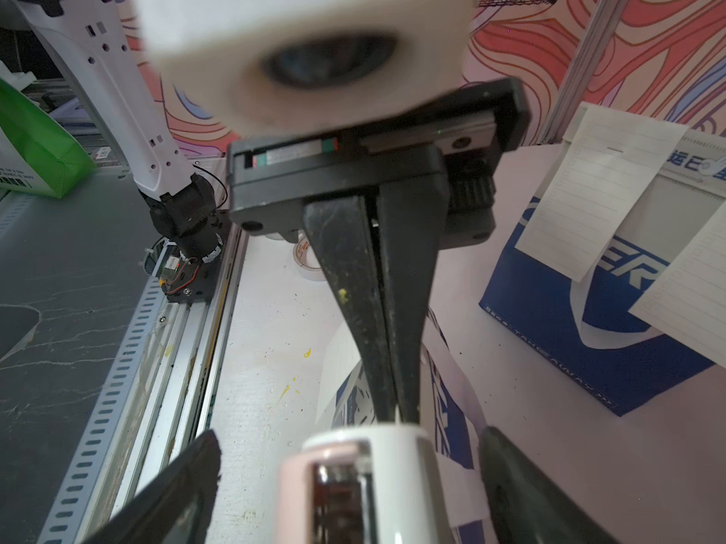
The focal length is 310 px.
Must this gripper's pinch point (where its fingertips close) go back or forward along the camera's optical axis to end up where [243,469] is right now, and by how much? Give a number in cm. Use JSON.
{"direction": "forward", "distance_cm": 25.0}

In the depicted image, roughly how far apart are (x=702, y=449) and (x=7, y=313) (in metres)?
0.967

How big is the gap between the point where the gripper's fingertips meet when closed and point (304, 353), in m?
0.346

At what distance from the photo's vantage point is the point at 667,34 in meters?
0.513

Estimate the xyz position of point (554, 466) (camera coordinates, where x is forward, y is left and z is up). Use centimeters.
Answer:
(34.9, -21.4, -20.4)

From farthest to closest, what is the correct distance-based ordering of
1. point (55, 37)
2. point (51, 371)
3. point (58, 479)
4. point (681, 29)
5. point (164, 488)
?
point (681, 29) > point (51, 371) > point (58, 479) > point (55, 37) > point (164, 488)

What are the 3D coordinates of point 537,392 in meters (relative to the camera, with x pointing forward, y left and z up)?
(0.396, -0.221, -0.143)

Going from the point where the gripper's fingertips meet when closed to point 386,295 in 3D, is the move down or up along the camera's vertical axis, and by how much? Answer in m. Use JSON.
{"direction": "up", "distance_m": 0.043}

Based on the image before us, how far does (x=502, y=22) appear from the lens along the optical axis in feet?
1.967

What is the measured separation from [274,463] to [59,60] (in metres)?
0.450

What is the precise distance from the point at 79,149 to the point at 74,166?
0.037m

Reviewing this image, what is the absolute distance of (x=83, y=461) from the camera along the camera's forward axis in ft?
1.141

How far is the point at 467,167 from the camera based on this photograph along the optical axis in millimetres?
127

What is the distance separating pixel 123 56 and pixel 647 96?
0.794m

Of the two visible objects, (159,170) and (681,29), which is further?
(681,29)

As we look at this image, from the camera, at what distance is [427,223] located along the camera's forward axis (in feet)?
0.324

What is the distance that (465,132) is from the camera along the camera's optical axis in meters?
0.104

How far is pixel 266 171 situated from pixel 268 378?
357 mm

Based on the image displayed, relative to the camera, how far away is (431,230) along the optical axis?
3.89 inches

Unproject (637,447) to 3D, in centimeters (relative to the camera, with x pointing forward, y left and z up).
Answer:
(36.1, -31.4, -18.7)

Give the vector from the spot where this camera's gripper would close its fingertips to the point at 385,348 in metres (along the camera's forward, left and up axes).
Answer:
(0.005, -0.010, 0.027)

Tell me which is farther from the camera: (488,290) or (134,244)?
(134,244)

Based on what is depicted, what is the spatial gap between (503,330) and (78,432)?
0.571m

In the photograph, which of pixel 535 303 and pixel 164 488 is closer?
pixel 164 488

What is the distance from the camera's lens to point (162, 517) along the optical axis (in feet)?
0.217

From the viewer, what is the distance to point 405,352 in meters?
0.101

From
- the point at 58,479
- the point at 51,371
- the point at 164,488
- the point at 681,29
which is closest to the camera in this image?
the point at 164,488
